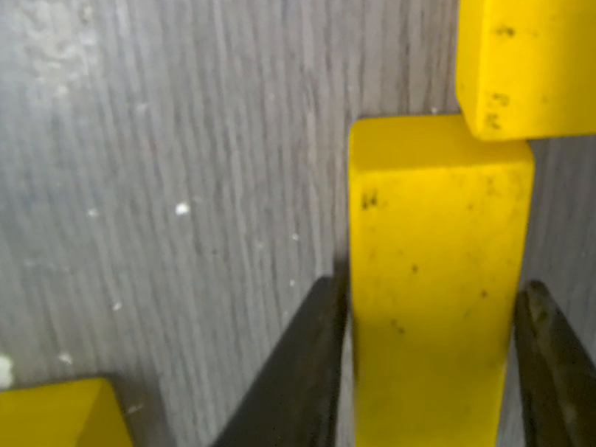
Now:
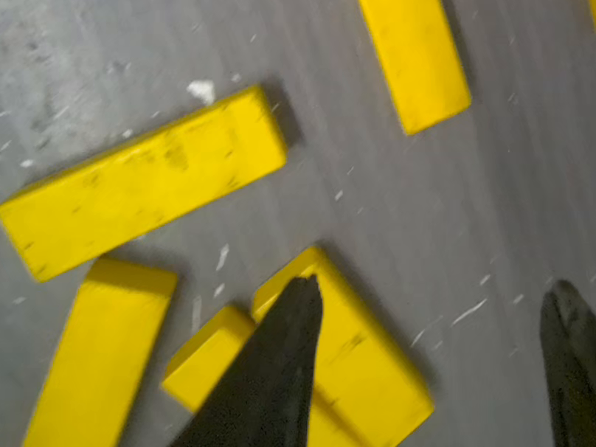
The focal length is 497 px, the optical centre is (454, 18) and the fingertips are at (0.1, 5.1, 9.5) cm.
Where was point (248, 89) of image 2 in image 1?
[86, 379]
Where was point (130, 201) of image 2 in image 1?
out of view
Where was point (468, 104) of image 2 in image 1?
out of view
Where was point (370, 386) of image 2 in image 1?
out of view
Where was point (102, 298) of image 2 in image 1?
out of view
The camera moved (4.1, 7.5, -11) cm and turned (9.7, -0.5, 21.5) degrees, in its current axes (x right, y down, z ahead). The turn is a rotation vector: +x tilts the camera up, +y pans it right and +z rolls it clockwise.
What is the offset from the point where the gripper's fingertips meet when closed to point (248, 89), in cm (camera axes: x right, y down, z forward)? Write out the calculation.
In image 1: (86, 379)
Lens distortion: small
Without the rotation = (86, 379) rotated by (-9.7, 0.5, -21.5) degrees = (229, 662)
Shift in y = 662 - 89 = 573 px
Pixels from centre = 662 - 18 = 644 px
Depth = (focal length · move down - pixels from centre · move ahead) / shift = (497 · 7.5 - 644 · (-11)) / 573 = (3727.5 - (-7084)) / 573 = 10811.5 / 573 = 18.9 cm
Right of the camera ≈ -7.8 cm
Down from the camera ≈ 2.5 cm
From the fingertips = (right, down, depth) - fingertips = (-7.8, 2.5, 18.9) - (0.1, 5.1, 9.5) = (-7.9, -2.6, 9.4) cm
Is that point where the fingertips would close? no
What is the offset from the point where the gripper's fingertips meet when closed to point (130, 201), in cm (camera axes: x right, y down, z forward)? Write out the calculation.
In image 1: out of view, so can't triangulate
Depth ≈ 17.4 cm
Right of the camera ≈ -11.4 cm
Down from the camera ≈ 6.0 cm
From the fingertips = (right, down, depth) - fingertips = (-11.4, 6.0, 17.4) - (0.1, 5.1, 9.5) = (-11.5, 0.9, 7.9) cm
Is that point where the fingertips would close? no
